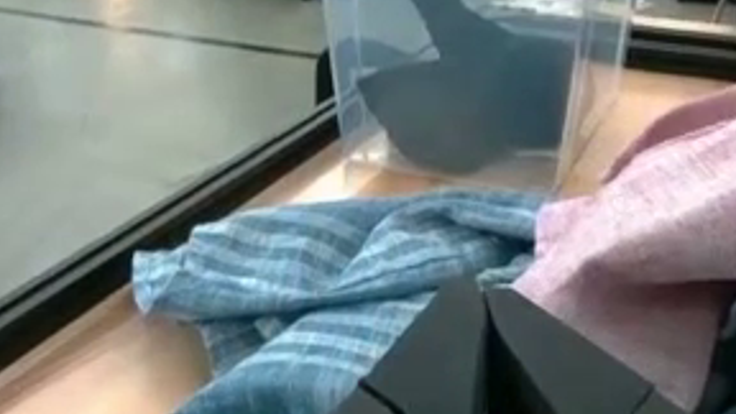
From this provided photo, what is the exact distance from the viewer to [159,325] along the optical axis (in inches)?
15.39

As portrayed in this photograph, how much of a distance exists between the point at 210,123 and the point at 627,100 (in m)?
2.342

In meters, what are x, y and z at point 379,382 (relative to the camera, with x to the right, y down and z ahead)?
(0.001, 0.016, 0.077)

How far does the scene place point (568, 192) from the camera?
499 mm

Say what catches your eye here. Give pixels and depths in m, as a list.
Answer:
- blue-striped cloth (323,282): 0.366 m

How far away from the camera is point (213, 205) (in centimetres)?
48.3

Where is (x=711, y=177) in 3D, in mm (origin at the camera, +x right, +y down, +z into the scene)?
(105, -9, 248)

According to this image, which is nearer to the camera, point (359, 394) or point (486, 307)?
point (359, 394)

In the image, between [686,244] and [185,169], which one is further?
[185,169]

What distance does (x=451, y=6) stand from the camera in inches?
17.86

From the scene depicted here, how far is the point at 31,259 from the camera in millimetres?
2111

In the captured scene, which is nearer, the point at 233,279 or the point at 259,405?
the point at 259,405

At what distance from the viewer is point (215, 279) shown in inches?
14.32

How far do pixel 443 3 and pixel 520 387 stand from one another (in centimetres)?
39.4

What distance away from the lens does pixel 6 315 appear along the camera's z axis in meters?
0.376

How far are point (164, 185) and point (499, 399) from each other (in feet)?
8.017

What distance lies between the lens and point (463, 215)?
0.388m

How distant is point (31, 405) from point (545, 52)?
0.306 m
